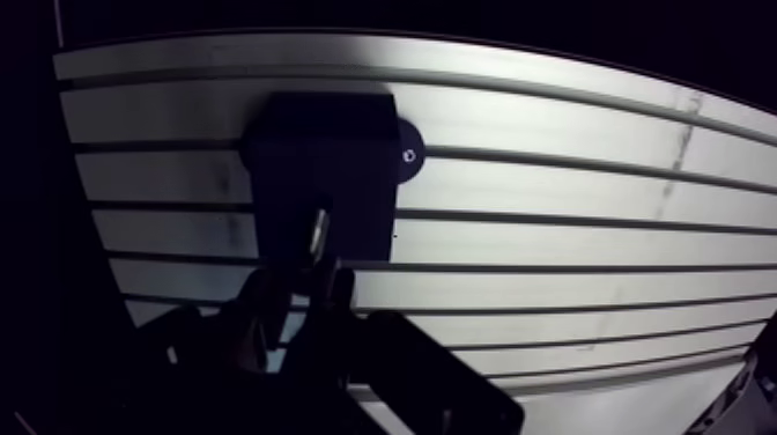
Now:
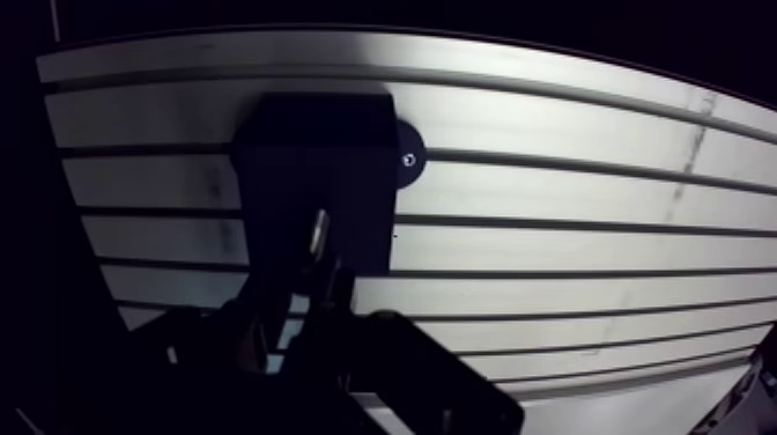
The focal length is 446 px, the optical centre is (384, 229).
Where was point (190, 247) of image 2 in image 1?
[198, 240]
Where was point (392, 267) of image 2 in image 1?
[392, 261]
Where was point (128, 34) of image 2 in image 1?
[143, 34]
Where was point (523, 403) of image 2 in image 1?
[517, 398]
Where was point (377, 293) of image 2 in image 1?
[376, 286]
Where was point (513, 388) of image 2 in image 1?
[508, 383]
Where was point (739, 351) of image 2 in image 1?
[733, 348]
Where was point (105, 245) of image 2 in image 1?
[115, 239]
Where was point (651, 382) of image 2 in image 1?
[646, 378]
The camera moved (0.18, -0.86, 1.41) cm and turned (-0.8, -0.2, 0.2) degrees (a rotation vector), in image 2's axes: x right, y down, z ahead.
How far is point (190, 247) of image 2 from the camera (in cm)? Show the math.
In image 1: (198, 240)
Lens distortion: too large to triangulate
Depth by eye: about 30.6 cm
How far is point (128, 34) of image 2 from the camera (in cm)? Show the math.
In image 1: (143, 34)
Lens distortion: too large to triangulate
Depth by eye: about 21.6 cm
